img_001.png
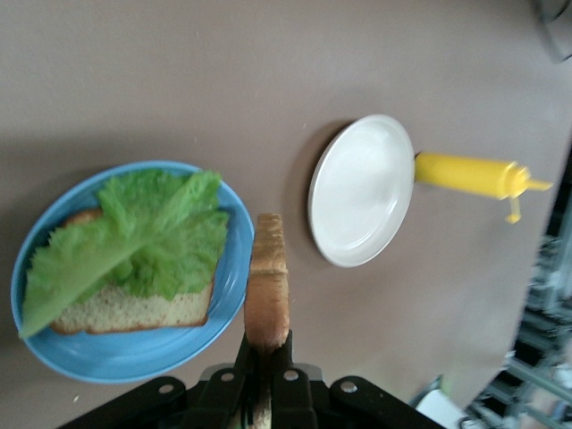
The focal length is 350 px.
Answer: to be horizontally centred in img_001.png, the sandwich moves right.
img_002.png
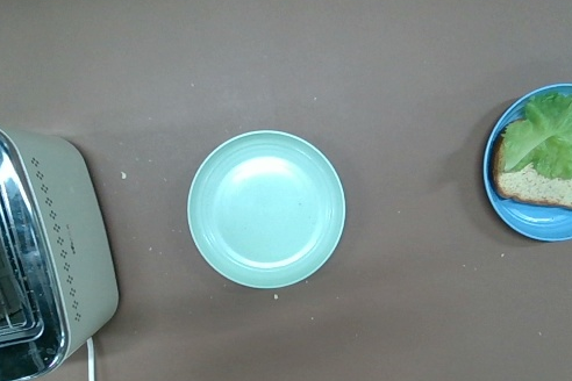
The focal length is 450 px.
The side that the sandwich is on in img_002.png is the right.
